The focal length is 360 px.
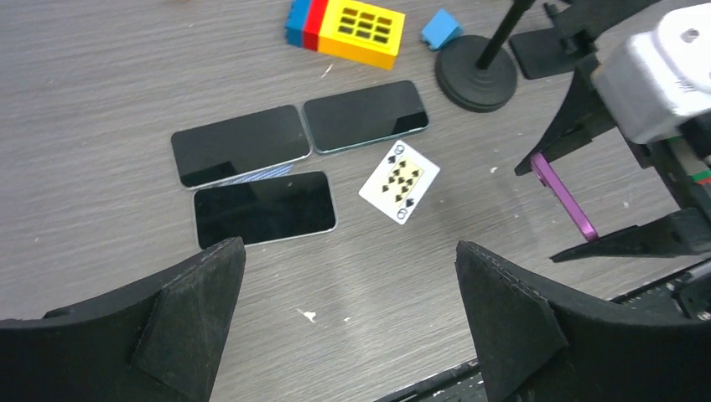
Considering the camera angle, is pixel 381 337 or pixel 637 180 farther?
pixel 637 180

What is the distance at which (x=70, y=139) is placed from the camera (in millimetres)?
384

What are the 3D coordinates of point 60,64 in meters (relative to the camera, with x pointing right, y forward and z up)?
(-0.333, 0.405, 0.156)

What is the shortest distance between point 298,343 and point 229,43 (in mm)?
361

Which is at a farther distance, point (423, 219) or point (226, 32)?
point (226, 32)

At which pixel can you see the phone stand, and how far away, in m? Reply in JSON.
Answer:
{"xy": [475, 75], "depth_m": 0.461}

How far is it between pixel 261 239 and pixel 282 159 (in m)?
0.092

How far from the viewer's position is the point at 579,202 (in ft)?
1.494

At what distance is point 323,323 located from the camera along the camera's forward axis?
14.63 inches

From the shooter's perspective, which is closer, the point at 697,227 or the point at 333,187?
the point at 697,227

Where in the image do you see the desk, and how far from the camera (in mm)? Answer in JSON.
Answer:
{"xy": [101, 75], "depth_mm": 408}

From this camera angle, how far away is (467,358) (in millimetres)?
383

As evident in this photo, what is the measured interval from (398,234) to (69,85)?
1.325ft

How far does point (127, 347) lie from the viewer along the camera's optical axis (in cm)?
7.3

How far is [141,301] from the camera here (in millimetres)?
82

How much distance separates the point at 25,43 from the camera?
40.5 cm

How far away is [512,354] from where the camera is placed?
9.6 cm

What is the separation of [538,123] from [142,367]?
0.514 m

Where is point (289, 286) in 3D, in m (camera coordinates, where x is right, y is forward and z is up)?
(-0.068, 0.377, -0.087)

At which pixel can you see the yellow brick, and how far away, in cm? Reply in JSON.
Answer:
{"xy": [362, 32], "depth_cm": 43.8}
